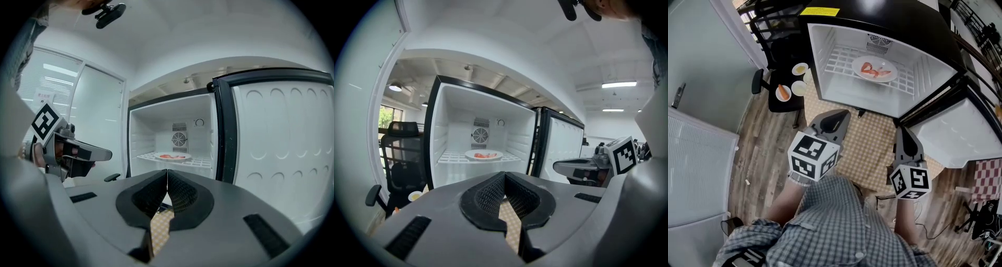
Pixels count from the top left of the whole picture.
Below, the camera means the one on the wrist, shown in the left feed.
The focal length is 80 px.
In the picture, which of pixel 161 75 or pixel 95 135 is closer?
pixel 95 135

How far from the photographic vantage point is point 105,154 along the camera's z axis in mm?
139

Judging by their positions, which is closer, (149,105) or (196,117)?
(149,105)

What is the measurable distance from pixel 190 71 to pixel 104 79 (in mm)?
1586

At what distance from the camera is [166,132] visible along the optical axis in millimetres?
516

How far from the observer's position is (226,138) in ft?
0.492

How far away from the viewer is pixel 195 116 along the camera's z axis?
425 mm

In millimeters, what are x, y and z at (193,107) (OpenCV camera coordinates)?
(107, -105, 305)

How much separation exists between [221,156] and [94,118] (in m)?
1.630

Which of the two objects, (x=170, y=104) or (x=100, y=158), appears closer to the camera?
(x=100, y=158)

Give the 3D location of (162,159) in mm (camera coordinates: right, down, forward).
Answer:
(-19, 115, 346)

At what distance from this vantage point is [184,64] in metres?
1.037

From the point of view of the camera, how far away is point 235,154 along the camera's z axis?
13.7cm

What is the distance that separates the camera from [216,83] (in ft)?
0.533

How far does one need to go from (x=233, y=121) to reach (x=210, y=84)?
0.127 metres

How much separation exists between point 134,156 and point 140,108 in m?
0.243

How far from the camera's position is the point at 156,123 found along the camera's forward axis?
0.552m
